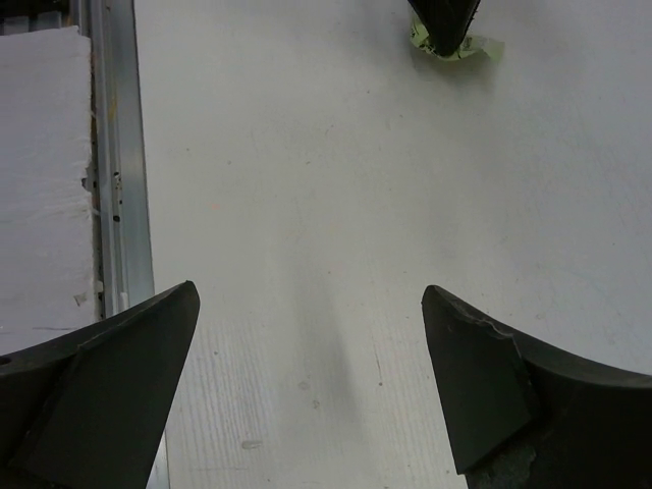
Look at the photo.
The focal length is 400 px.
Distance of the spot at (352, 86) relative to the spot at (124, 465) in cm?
Approximately 33.9 centimeters
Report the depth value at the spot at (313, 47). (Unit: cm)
Approximately 37.1 centimeters
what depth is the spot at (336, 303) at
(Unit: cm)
Approximately 30.3 centimeters
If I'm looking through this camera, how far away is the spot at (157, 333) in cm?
Approximately 11.5 centimeters
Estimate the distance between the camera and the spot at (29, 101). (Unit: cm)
Approximately 34.8 centimeters
